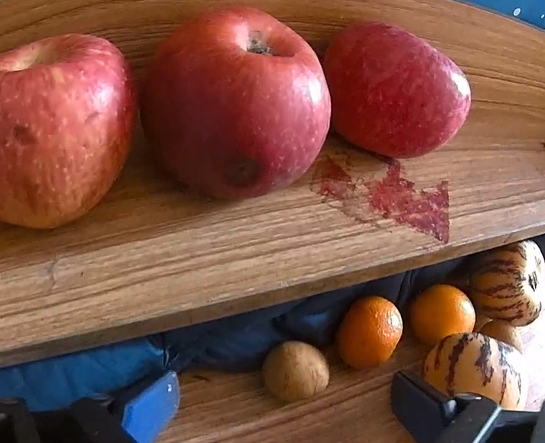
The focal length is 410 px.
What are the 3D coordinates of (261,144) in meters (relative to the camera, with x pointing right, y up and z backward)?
(-0.003, 0.023, -0.122)

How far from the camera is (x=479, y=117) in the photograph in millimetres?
232

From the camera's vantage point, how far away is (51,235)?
126 mm

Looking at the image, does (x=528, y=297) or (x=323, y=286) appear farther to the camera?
(x=528, y=297)

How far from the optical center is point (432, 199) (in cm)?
17.2

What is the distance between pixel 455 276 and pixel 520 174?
72 millimetres

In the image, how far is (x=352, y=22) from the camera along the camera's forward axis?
17.6 cm

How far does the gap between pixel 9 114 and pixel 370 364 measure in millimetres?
169

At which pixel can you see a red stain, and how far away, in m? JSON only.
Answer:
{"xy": [392, 198], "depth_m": 0.166}

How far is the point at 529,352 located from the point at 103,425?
234 mm

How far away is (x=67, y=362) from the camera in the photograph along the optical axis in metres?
0.116

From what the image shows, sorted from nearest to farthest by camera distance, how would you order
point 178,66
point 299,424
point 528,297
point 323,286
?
point 178,66
point 323,286
point 299,424
point 528,297

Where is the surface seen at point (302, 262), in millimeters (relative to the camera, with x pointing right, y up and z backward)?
(10, -14, -138)

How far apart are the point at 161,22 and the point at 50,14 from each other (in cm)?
4.5

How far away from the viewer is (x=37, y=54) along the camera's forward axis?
0.356 feet

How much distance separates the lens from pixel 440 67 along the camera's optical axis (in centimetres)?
14.5

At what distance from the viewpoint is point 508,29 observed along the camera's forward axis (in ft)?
0.677

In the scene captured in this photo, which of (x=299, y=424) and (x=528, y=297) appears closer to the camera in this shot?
(x=299, y=424)
